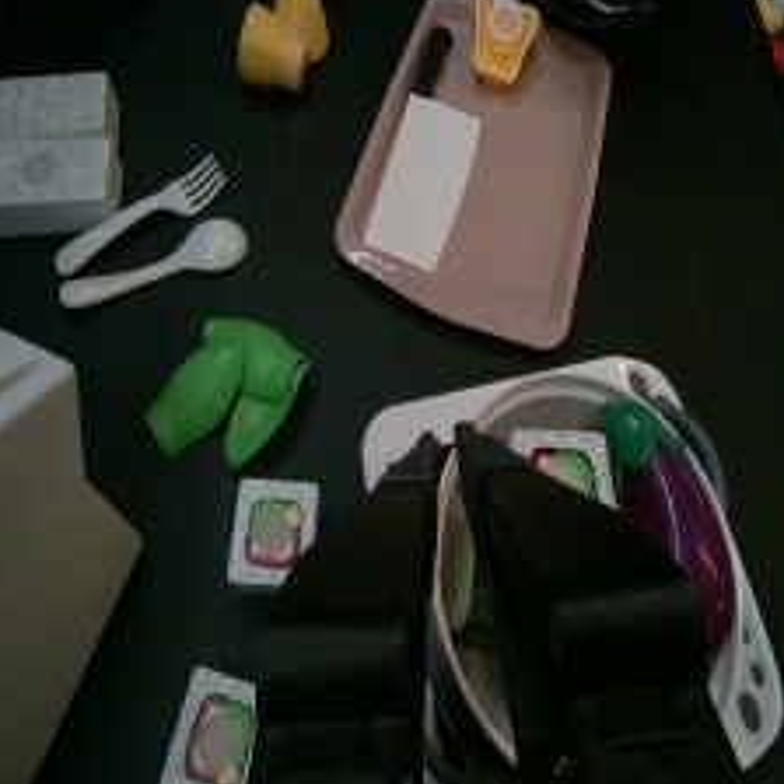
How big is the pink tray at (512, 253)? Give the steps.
Real span ≈ 22.7 cm
Opposite edges: (438, 312), (546, 31)
Span in the image = √((546 - 438)² + (312 - 31)²) = 301 px
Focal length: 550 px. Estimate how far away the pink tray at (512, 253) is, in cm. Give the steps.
Distance from the camera = focal length × real span / span in the image = 550 × 22.7 / 301 = 41.5 cm
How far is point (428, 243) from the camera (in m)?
0.383
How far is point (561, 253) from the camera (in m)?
0.393
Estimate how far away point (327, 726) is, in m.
0.052
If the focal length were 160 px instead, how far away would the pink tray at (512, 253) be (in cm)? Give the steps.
Distance from the camera = focal length × real span / span in the image = 160 × 22.7 / 301 = 12.1 cm
